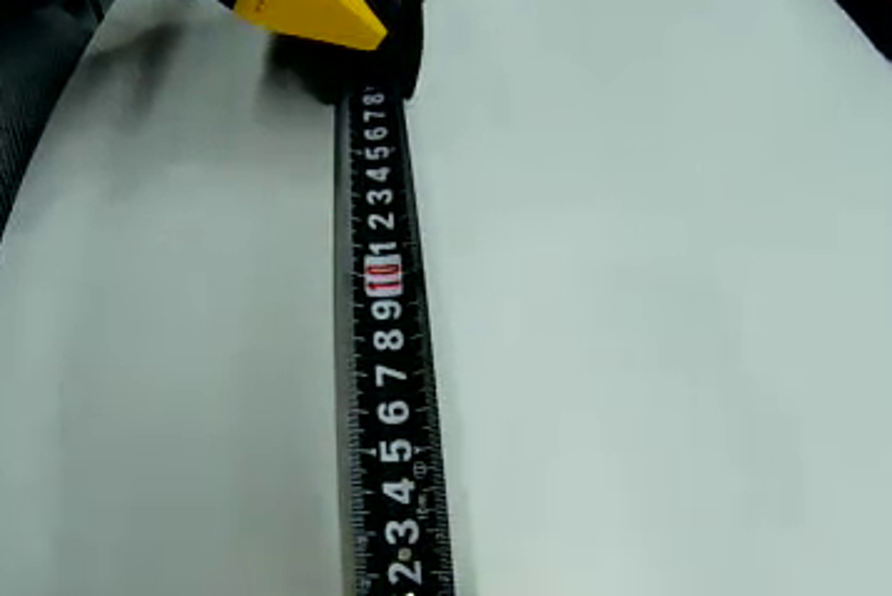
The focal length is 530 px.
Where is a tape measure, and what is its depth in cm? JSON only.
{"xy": [402, 579], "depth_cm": 10.9}
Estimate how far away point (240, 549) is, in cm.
13.2
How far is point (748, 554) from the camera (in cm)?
12.7
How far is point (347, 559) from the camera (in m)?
0.129
